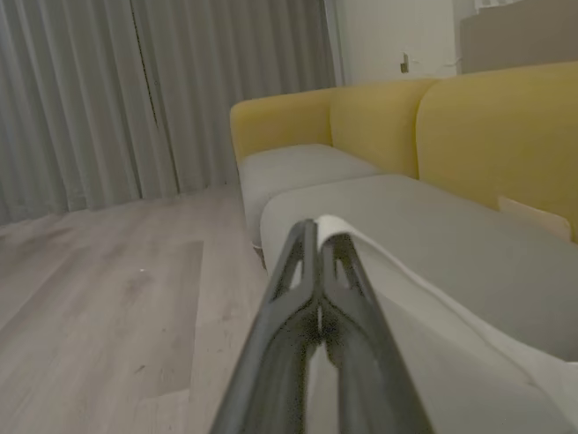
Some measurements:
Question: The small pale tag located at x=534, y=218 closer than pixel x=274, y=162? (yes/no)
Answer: Yes

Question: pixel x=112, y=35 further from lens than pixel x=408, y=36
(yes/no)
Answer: Yes

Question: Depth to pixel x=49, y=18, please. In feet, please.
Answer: 10.4

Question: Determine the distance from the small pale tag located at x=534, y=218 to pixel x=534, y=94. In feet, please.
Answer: 0.9

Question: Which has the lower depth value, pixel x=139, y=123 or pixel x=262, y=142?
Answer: pixel x=262, y=142

